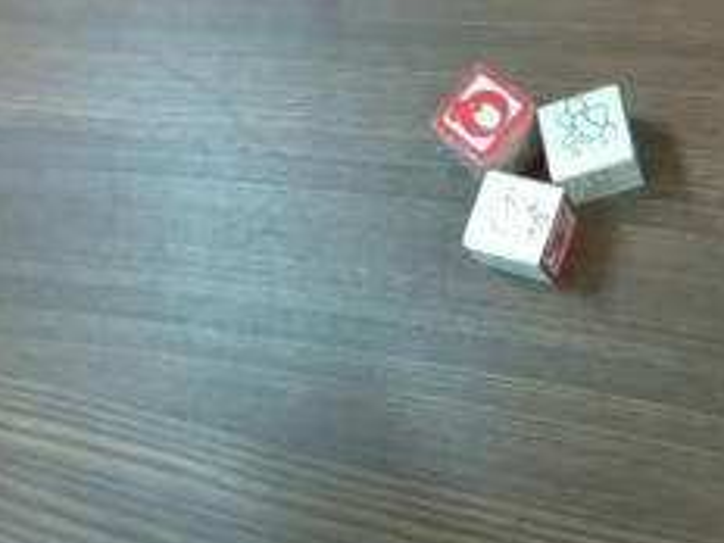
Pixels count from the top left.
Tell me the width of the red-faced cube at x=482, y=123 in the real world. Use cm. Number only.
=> 4
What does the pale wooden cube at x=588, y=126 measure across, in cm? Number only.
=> 3
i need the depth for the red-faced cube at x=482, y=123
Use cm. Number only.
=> 37
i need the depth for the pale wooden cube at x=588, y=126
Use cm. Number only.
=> 36
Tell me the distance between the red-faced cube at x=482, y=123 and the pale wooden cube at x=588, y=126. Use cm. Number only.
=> 4
